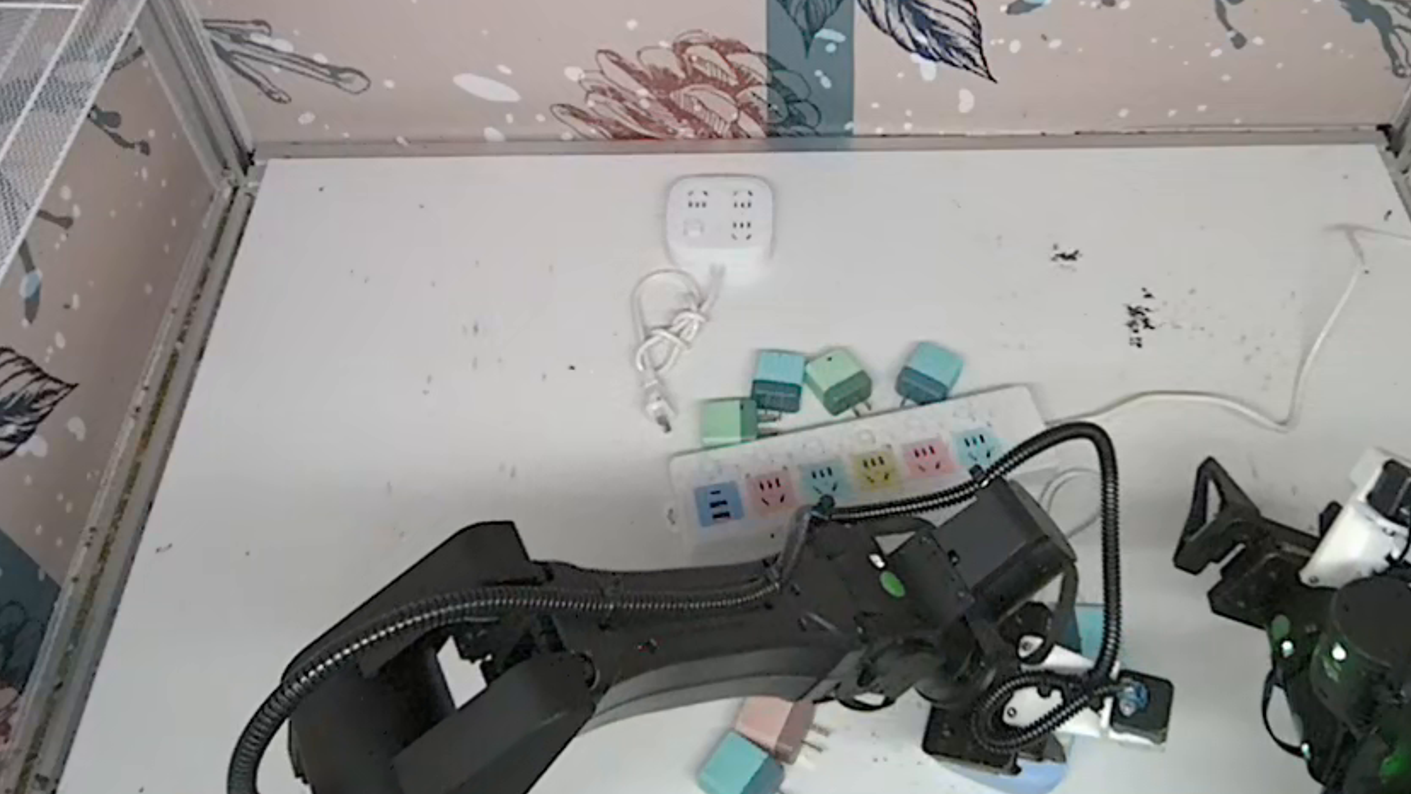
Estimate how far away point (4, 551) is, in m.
0.923
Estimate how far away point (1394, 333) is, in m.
1.085
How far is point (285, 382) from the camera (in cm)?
106.5
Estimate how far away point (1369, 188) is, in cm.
120.6
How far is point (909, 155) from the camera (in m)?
1.275
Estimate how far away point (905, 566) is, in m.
0.683
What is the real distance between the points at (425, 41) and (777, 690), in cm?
79.5
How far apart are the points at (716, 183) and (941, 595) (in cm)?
57.2
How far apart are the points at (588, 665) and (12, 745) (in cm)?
68.3
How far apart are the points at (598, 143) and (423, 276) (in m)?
0.239
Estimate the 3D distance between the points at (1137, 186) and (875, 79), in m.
0.276
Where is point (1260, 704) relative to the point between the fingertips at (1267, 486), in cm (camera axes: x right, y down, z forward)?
-3.3, 12.4, -6.9
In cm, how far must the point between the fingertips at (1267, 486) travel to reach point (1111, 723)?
23.7
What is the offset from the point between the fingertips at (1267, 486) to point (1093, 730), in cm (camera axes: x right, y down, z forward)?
-15.7, 11.2, -14.1
